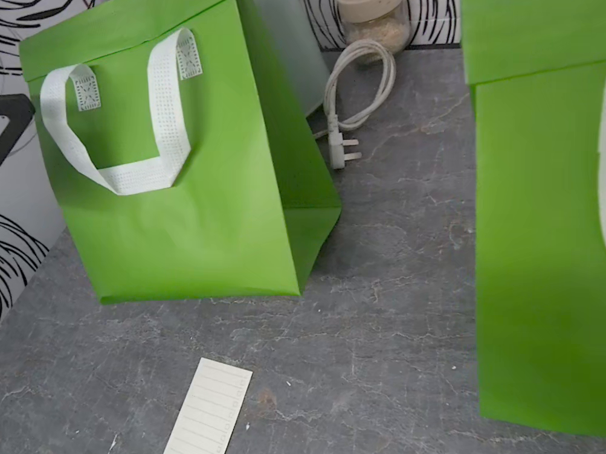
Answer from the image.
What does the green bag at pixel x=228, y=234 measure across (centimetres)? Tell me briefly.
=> The physical width of the green bag at pixel x=228, y=234 comes out to 21.7 centimetres.
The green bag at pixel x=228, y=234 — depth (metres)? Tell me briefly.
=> The green bag at pixel x=228, y=234 lies at roughly 0.303 metres from the camera.
